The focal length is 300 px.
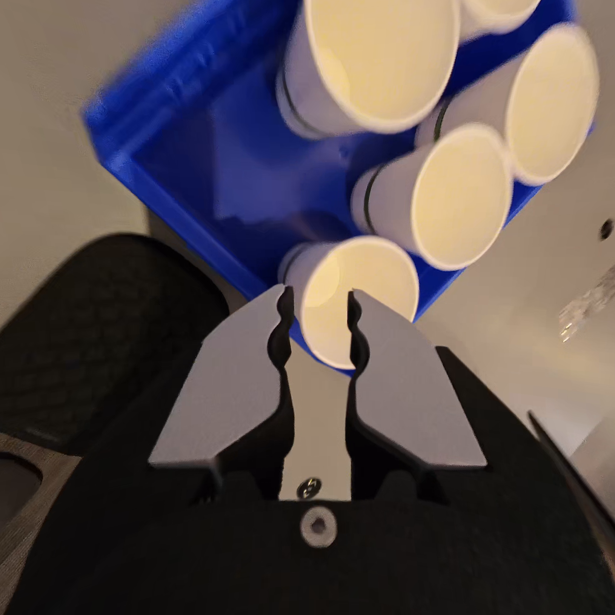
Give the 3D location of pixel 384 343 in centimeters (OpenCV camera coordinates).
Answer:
(2.4, 1.1, 9.3)

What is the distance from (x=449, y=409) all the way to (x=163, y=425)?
0.067 meters

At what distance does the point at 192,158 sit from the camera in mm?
238

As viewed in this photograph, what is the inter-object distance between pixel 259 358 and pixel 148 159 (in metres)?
0.207

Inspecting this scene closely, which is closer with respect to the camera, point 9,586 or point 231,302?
point 231,302

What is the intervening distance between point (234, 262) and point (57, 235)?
126 mm

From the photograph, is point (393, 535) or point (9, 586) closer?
point (393, 535)

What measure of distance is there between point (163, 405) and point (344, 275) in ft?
0.492

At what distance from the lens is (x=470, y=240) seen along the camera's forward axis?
222 millimetres

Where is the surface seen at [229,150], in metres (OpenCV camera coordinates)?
(-0.060, -0.123, 0.245)

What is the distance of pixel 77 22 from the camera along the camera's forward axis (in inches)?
7.84

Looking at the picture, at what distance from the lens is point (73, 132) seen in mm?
213

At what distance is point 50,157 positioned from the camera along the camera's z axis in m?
0.213

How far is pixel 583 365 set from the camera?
0.613m

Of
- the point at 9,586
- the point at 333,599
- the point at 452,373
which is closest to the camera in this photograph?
the point at 333,599

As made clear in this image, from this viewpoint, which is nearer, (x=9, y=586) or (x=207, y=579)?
(x=207, y=579)

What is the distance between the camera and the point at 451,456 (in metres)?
0.061

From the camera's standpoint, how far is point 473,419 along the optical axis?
69 mm

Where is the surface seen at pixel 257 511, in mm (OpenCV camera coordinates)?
(-8, 34, 50)

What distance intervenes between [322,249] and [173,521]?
0.170 meters

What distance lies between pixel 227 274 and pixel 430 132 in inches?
8.60

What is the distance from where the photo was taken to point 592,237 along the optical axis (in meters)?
0.501

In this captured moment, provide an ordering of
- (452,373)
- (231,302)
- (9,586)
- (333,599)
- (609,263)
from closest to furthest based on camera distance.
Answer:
(333,599), (452,373), (231,302), (609,263), (9,586)
